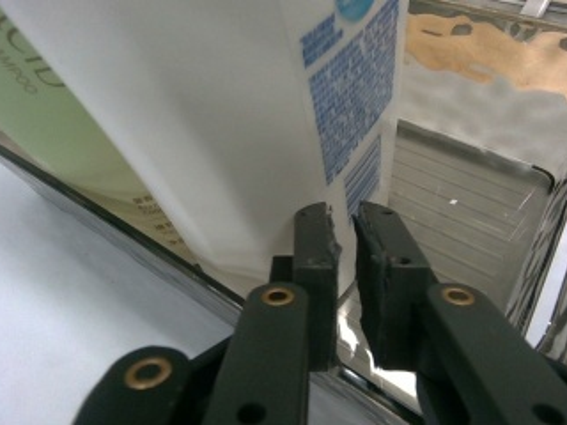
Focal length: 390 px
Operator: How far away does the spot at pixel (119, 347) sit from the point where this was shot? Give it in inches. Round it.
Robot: 7
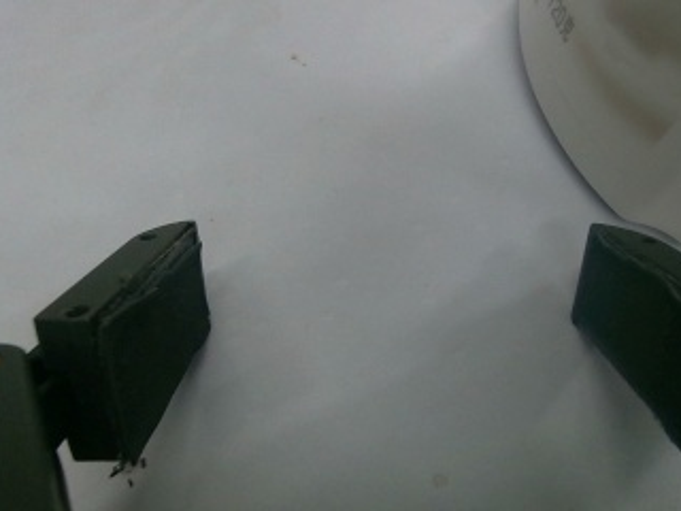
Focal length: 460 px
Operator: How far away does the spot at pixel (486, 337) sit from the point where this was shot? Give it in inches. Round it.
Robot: 4
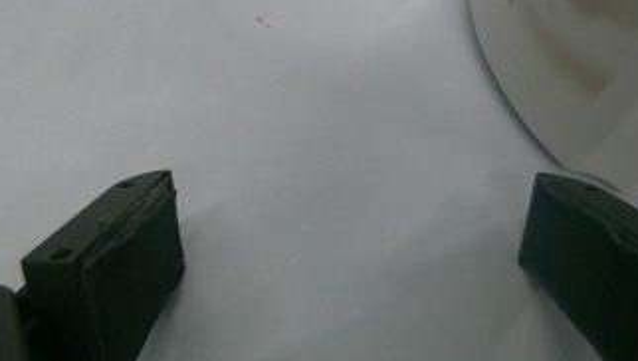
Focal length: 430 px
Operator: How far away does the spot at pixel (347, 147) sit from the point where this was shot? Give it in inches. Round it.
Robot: 5
